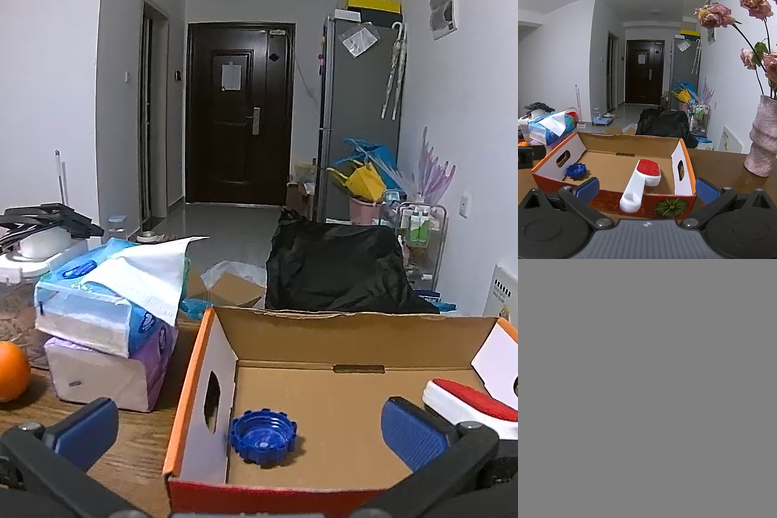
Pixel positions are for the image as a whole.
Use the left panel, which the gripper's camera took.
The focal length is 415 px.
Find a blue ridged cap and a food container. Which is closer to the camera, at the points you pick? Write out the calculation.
Blue ridged cap: at (265, 436), depth ≈ 31.4 cm
Food container: at (4, 290), depth ≈ 36.6 cm
Comparison: 31.4 < 36.6
Answer: blue ridged cap
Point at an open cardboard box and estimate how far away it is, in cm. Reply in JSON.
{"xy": [342, 329], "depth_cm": 41.5}
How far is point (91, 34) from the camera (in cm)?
202.3
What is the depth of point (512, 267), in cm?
120.0
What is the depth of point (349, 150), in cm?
256.7
